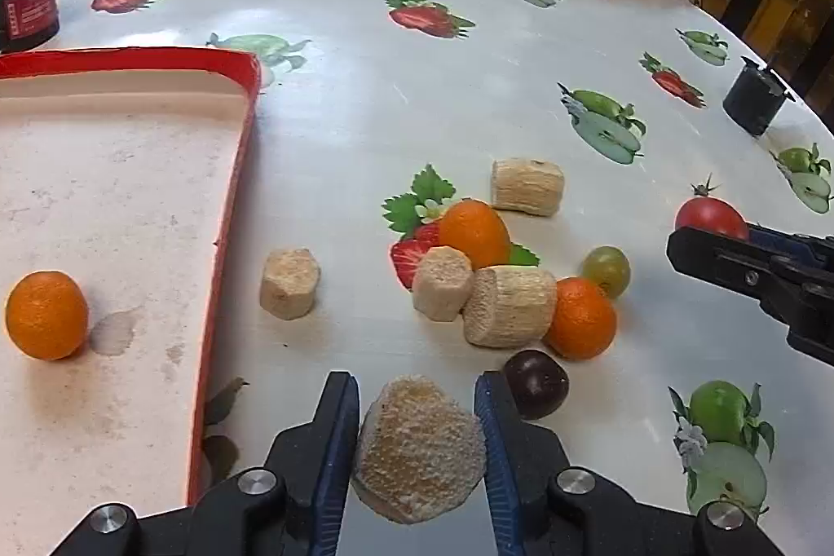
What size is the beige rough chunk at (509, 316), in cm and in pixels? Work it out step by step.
True size ≈ 3.3 cm
Opposite edges: (509, 266), (509, 347)
Size in the image = 347 - 266 = 81 px
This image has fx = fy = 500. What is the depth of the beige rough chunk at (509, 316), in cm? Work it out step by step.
Depth = focal length · true size / size in the image = 500 · 3.3 / 81 = 20.4 cm
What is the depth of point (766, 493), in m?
0.189
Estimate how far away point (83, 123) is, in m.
0.238
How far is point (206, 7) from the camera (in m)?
0.347
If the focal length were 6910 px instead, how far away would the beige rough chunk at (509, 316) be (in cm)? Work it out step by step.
Depth = focal length · true size / size in the image = 6910 · 3.3 / 81 = 281.5 cm
